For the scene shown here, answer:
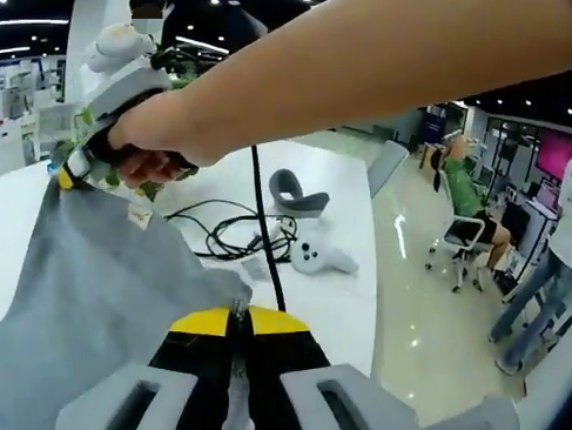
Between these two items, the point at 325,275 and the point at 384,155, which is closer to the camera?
the point at 325,275

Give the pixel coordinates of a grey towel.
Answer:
[105, 296]

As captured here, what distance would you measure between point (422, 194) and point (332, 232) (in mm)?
4087

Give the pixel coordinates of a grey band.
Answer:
(295, 190)

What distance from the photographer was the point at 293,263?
1.535ft

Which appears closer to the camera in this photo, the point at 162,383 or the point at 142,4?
the point at 162,383

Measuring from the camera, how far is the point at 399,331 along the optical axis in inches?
55.97

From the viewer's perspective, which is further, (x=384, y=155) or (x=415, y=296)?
(x=415, y=296)

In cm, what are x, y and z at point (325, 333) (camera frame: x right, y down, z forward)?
(6.4, 17.7, 34.2)

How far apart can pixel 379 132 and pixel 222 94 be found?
272.42 inches

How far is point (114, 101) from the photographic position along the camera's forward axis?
14.7 cm

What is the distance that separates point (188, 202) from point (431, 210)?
3737mm

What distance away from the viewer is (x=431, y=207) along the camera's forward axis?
3.501m

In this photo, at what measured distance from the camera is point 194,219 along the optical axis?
54.0 centimetres

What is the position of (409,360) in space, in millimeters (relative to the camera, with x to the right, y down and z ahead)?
(792, 897, 1211)

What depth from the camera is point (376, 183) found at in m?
0.998

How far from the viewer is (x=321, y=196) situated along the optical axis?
59.2 cm

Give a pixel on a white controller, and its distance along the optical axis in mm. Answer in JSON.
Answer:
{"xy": [322, 255], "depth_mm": 455}

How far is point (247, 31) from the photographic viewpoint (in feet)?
4.582

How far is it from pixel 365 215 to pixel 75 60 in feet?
13.836
